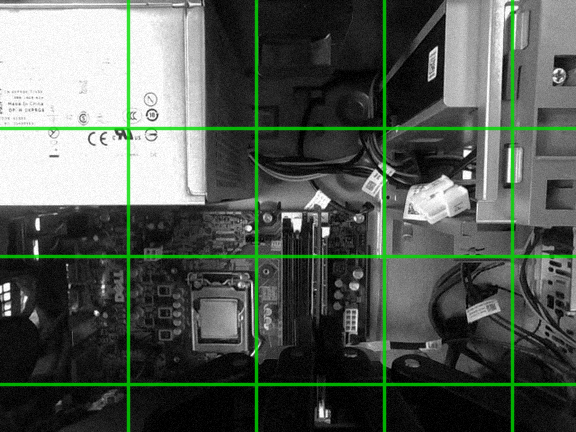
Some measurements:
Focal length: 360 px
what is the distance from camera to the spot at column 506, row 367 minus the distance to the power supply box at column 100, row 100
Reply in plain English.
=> In this image, the spot at column 506, row 367 is behind the power supply box at column 100, row 100 by roughly 154 mm.
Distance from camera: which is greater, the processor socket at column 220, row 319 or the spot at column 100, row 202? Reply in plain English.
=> Checking the processor socket at column 220, row 319 against the spot at column 100, row 202, the farther from the camera turns out to be the processor socket at column 220, row 319.
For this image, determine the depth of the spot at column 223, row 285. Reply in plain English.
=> The range from the camera to the spot at column 223, row 285 is 285 mm.
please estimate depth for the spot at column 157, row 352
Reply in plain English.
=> The z-distance from the camera to the spot at column 157, row 352 is 294 mm.
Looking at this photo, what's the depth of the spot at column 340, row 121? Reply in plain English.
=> Seen from the camera, the spot at column 340, row 121 lies at a depth of 287 mm.
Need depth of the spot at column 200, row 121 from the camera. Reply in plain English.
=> Looking through the camera, the spot at column 200, row 121 is about 138 mm away.
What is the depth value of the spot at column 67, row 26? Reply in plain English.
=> The distance between the camera and the spot at column 67, row 26 comes out to 136 mm.
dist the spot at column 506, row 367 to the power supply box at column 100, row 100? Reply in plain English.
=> The direct distance between the spot at column 506, row 367 and the power supply box at column 100, row 100 works out to 343 mm.
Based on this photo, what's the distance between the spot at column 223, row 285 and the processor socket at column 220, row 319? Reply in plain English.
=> A straight line from the spot at column 223, row 285 to the processor socket at column 220, row 319 would be 27 mm long.
